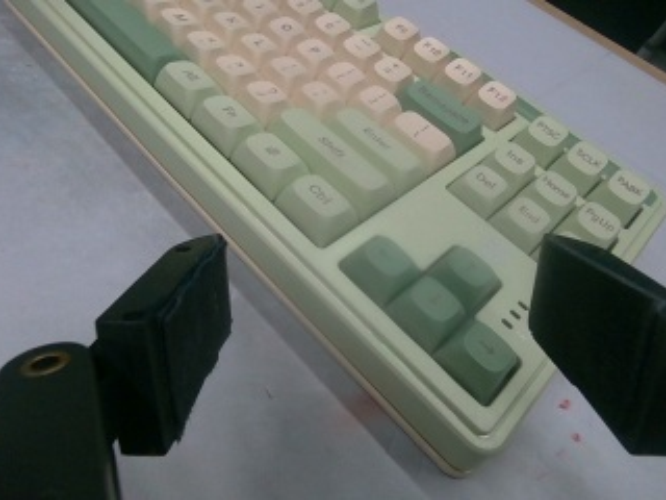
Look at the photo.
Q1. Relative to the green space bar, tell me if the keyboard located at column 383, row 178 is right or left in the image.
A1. right

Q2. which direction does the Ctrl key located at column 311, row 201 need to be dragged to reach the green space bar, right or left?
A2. left

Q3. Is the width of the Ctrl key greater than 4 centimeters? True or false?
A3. False

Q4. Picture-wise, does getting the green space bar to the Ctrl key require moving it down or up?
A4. down

